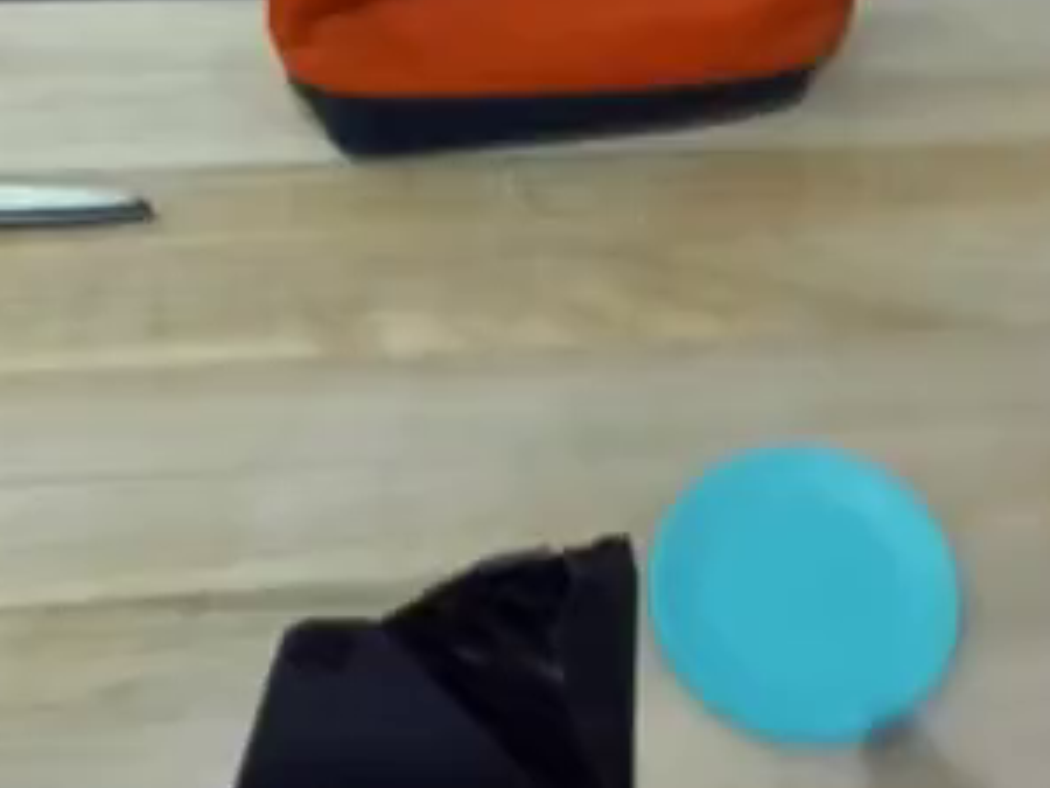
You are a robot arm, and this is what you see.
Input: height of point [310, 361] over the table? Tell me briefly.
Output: Its height is 0.000 meters.
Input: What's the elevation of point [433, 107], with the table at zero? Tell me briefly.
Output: Its height is 0.024 meters.
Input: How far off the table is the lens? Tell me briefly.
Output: The camera is at 0.456 meters.
